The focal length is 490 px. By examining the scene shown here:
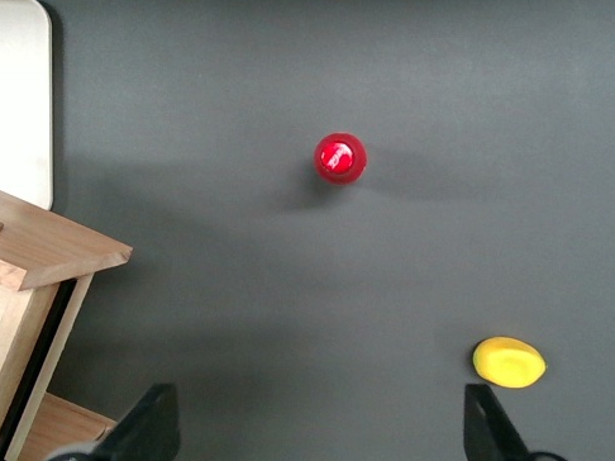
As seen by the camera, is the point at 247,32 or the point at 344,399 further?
the point at 344,399

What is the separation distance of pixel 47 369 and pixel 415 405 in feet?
1.40

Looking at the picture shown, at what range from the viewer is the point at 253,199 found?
1.984 feet

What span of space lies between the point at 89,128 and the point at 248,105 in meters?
0.20

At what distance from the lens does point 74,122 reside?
61.0 cm

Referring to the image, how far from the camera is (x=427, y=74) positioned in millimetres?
570

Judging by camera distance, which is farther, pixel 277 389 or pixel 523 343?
pixel 277 389

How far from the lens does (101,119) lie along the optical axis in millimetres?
607

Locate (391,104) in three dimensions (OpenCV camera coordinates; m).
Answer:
(0.101, -0.151, 0.577)

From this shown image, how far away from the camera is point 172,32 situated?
588 mm

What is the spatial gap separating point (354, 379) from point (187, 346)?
21.7cm

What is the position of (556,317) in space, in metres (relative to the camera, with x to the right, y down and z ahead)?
(0.315, 0.110, 0.593)

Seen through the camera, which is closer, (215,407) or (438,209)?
(438,209)

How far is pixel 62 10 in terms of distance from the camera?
0.59 m

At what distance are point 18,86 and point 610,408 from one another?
84.2 cm

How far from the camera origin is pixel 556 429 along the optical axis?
610 millimetres

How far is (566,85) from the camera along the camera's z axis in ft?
1.83

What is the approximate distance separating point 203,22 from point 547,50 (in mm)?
411

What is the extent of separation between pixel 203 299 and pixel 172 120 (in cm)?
22.3

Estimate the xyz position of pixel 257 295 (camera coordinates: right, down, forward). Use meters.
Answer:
(-0.061, 0.082, 0.619)

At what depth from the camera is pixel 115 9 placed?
0.59m
